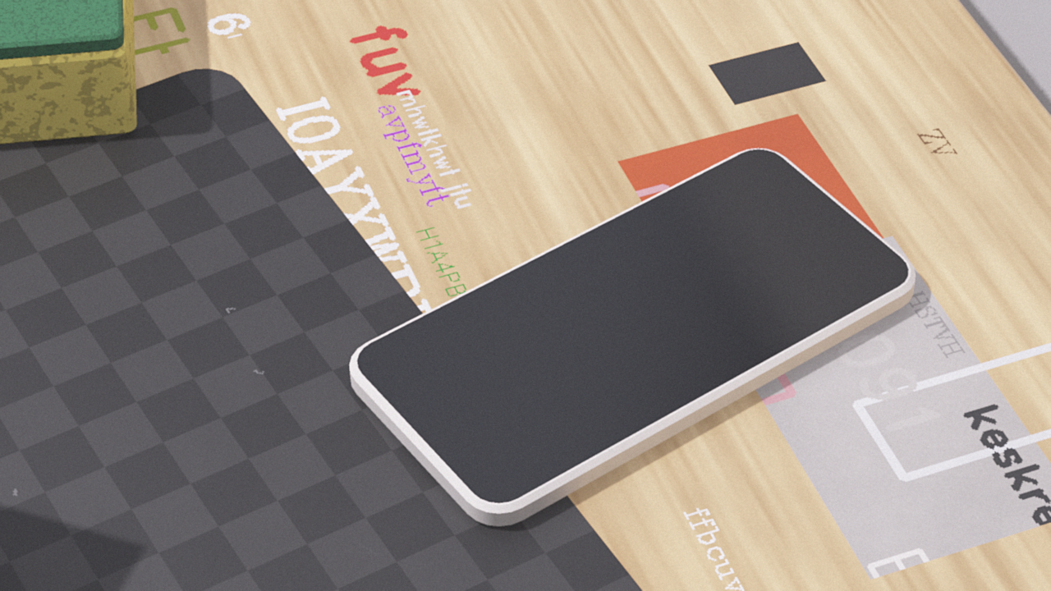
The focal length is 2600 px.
The range from the camera to the phone at pixel (x=628, y=334) is 70 cm.
In the real scene, the spot at (x=634, y=254) and the phone at pixel (x=628, y=334) are separated by 3 cm, point to point.
A string stretched from the spot at (x=555, y=441) to the spot at (x=624, y=460) would measure 2 cm.
The real-world distance between the spot at (x=153, y=176) and the spot at (x=1, y=6) is approximately 7 cm.
distance from the spot at (x=93, y=469) to the spot at (x=401, y=400) is roughly 8 cm
